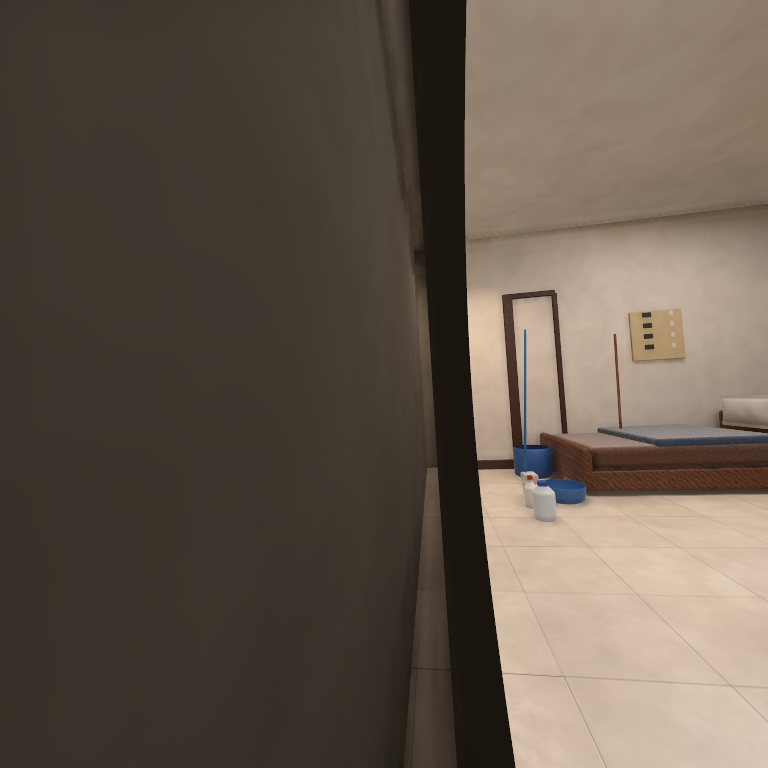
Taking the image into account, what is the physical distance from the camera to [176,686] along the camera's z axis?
171 mm

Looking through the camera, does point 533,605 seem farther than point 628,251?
No

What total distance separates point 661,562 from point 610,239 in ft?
12.708

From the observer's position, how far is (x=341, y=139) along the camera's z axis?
625 millimetres

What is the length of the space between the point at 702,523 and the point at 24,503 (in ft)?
10.842

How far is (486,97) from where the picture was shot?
7.619 ft

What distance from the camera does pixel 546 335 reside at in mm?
4277

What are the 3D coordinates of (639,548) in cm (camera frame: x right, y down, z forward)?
(151.9, 97.8, 200.7)

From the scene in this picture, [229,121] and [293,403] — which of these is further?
[293,403]

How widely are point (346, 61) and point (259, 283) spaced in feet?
2.441

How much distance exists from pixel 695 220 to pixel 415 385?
4216mm

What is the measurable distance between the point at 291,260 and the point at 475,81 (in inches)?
106.11

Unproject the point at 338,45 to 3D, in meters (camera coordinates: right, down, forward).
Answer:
(-0.088, -0.651, 0.650)

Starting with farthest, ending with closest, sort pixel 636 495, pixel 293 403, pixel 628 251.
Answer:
pixel 628 251
pixel 636 495
pixel 293 403

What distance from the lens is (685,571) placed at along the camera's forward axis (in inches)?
68.41

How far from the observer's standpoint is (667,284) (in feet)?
13.439

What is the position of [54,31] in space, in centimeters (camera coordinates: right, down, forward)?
(-12.9, -13.8, 13.2)

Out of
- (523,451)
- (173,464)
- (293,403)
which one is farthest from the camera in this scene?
(523,451)

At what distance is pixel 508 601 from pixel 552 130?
3279 mm

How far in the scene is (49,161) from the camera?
12.8cm

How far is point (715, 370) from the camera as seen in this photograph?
13.097 feet

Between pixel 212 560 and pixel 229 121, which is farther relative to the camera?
pixel 229 121

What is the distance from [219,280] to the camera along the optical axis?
22.8 centimetres
